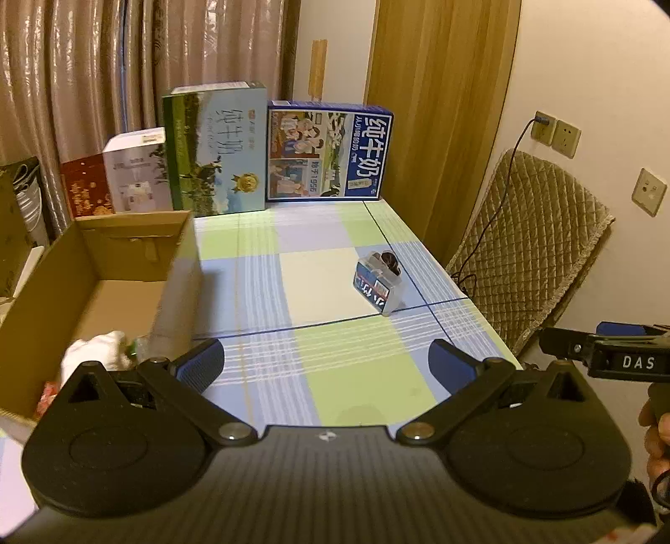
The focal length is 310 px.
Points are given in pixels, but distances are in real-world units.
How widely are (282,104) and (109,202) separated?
42.4 centimetres

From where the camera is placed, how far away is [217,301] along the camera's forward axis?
453 millimetres

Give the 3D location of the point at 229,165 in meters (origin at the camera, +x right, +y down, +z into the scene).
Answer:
(-0.194, -0.200, 0.580)

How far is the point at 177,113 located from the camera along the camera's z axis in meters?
0.474

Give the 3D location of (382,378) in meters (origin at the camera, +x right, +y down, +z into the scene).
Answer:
(0.070, 0.144, 0.377)

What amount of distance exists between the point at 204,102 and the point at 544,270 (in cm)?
90.0

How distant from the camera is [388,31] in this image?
1.928 feet

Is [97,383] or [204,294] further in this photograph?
[204,294]

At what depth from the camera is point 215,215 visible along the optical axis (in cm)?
64.0

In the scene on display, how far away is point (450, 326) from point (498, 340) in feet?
0.282

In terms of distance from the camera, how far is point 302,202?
719mm

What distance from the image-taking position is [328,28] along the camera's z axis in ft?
2.670

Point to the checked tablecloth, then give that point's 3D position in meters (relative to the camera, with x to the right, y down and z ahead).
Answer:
(318, 293), at (-0.013, 0.044, 0.491)

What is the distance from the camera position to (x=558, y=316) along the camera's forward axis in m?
0.729

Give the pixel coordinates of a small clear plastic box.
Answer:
[380, 280]

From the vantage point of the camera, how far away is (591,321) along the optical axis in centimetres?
62.8

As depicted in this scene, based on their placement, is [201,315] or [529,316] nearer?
[201,315]

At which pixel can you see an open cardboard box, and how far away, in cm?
(126, 268), 43.8 cm

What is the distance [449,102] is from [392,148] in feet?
0.746

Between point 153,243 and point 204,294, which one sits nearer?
point 153,243
